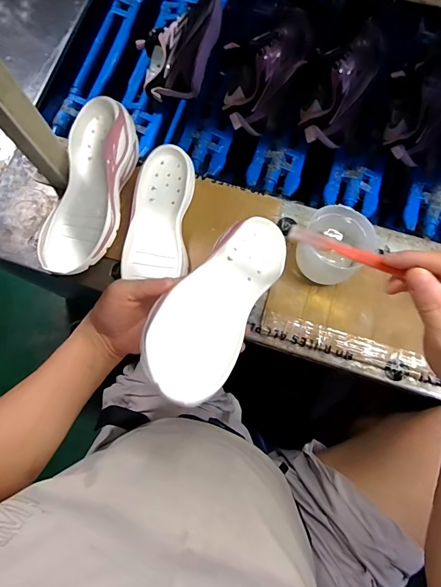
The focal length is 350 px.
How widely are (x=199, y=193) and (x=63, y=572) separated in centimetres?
48.3

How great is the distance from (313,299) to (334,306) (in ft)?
0.11

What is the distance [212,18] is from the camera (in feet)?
2.04

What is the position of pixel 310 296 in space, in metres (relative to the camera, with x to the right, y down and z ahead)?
(0.137, 0.005, 0.536)

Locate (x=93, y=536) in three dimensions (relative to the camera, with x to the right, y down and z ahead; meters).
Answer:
(-0.094, 0.180, 0.261)

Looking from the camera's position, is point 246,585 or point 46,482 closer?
point 246,585

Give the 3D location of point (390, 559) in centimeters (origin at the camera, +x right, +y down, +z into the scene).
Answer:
(21.7, 34.0, 44.9)

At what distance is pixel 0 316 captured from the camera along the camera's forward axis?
1452 millimetres

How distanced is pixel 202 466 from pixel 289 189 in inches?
18.09

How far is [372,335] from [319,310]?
8.3 centimetres

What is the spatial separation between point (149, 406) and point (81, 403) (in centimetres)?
17.3

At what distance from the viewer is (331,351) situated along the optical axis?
51.4 centimetres

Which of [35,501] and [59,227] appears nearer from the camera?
[35,501]

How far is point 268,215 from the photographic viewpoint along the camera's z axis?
561 mm

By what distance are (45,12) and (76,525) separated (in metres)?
1.20

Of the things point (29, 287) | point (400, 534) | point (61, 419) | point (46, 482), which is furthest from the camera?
point (29, 287)

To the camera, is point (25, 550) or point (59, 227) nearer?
point (25, 550)

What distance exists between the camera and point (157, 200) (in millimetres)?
557

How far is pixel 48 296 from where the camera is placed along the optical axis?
1.33 m

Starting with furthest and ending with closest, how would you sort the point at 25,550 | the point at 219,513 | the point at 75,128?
the point at 75,128 > the point at 219,513 > the point at 25,550

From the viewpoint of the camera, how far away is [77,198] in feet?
1.76

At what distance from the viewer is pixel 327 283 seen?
1.750 ft

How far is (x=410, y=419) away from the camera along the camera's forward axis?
51.1cm
